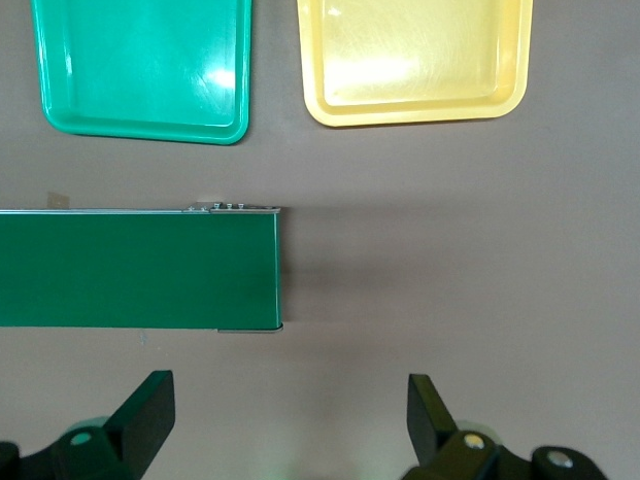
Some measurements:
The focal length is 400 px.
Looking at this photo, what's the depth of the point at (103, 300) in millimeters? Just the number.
498

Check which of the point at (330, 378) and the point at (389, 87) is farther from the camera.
point at (330, 378)

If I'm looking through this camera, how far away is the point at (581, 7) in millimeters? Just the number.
467

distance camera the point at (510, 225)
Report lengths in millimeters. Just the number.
536

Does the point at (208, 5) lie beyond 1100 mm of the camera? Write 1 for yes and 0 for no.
0

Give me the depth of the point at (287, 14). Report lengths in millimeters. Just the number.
474

